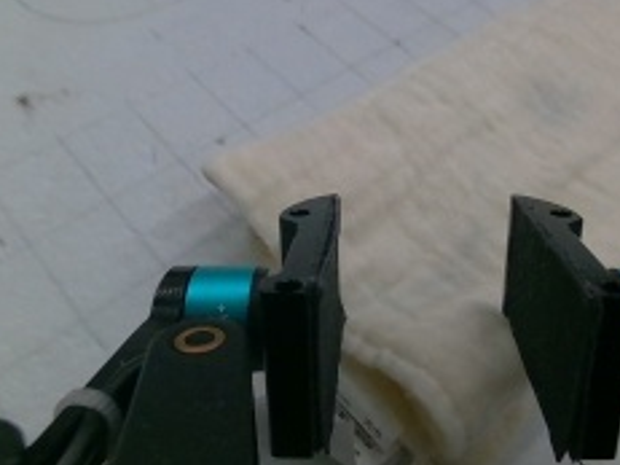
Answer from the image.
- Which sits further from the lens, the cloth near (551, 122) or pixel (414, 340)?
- the cloth near (551, 122)
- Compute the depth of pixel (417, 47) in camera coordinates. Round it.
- roughly 7 in
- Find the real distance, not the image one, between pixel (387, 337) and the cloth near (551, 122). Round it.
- roughly 4 in
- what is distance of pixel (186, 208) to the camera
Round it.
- roughly 6 in
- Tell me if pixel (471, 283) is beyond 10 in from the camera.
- no
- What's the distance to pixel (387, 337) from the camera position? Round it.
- roughly 4 in
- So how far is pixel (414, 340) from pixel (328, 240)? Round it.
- roughly 1 in
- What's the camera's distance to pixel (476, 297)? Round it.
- roughly 4 in
